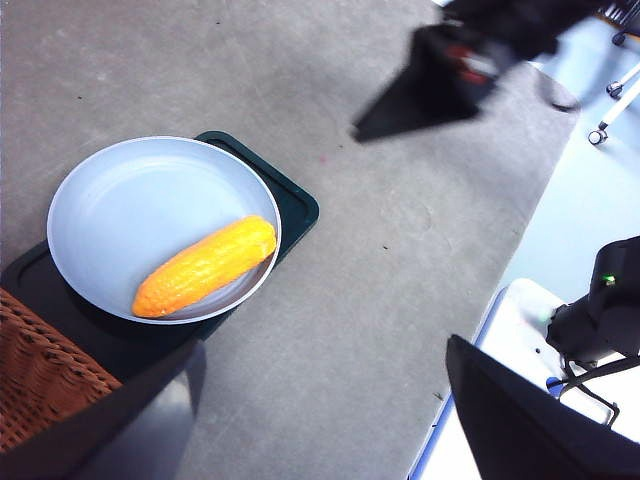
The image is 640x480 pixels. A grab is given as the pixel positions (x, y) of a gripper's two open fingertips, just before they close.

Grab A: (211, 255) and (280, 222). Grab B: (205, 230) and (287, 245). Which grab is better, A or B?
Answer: B

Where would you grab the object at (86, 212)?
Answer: [[190, 243], [274, 279]]

